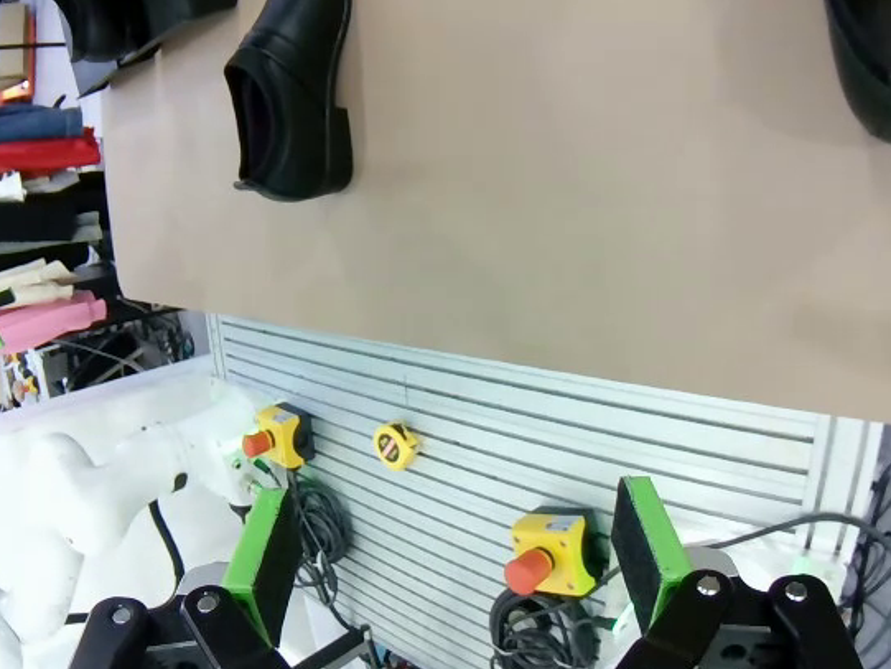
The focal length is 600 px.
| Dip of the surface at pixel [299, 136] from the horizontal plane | 90 degrees |
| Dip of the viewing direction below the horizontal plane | 47 degrees |
